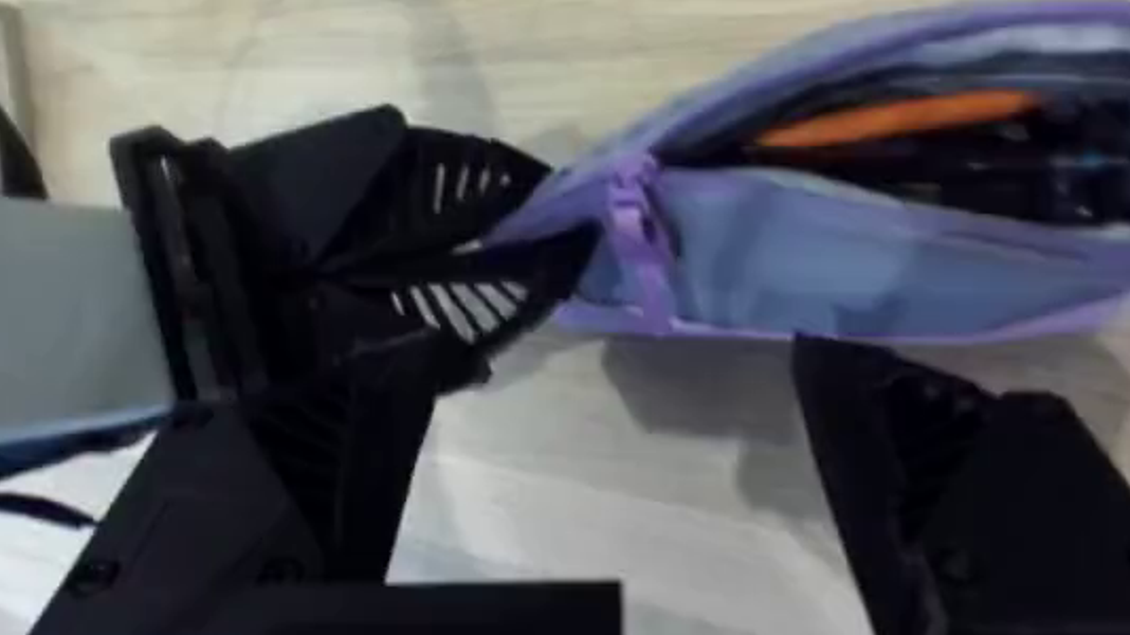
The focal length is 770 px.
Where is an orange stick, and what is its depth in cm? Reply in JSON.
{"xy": [936, 113], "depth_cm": 21.9}
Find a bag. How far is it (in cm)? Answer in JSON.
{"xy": [932, 231], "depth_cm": 19.7}
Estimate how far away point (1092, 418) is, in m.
0.259
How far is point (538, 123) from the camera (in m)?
0.341
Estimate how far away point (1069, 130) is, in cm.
22.6
